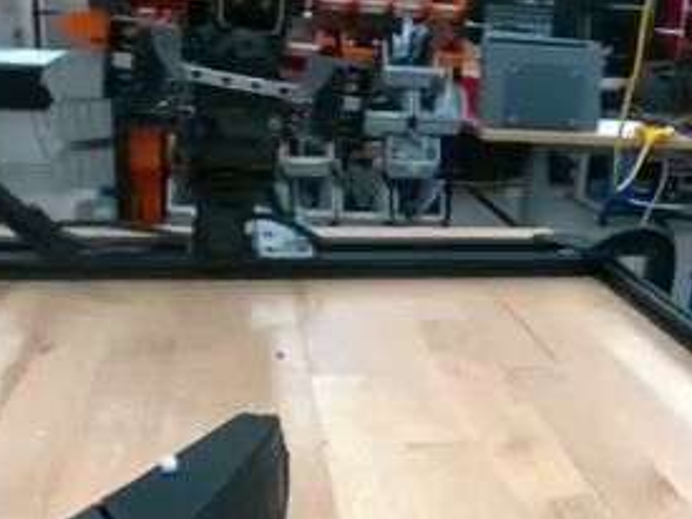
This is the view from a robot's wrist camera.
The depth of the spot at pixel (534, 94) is 225.1 centimeters.
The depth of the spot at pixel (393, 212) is 230.9 centimeters.
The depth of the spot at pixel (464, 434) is 47.3 centimeters.
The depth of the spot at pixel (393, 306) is 67.4 centimeters.
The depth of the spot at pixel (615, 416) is 49.8 centimeters.
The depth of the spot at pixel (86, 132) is 244.5 centimeters.
